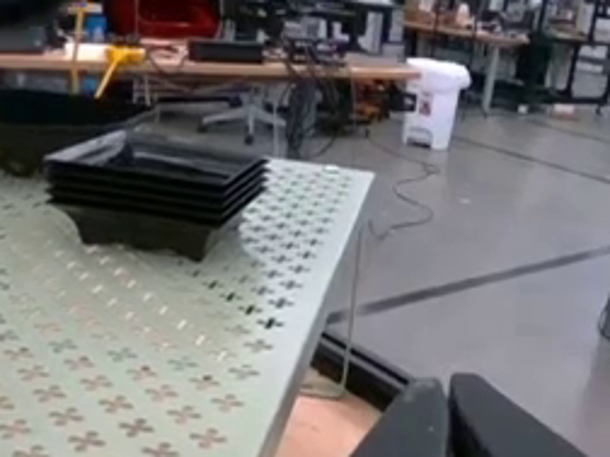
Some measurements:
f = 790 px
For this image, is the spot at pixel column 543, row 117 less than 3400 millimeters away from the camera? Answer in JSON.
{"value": false}
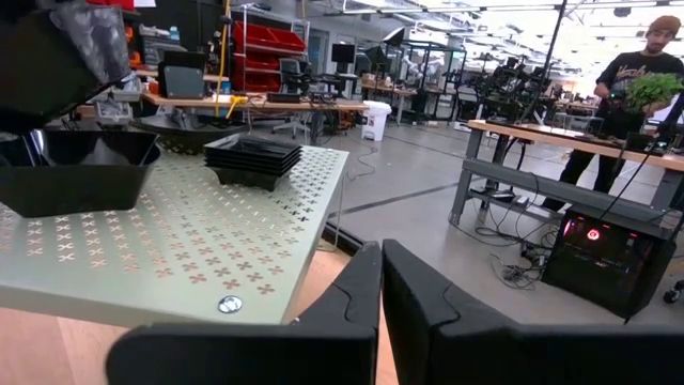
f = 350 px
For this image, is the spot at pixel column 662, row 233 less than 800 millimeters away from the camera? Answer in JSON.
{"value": false}
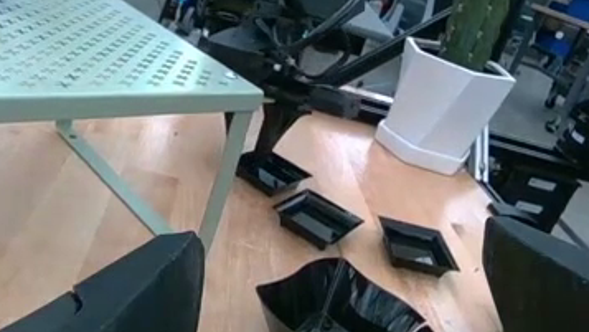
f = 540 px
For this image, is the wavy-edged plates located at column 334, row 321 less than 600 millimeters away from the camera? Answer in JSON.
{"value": true}
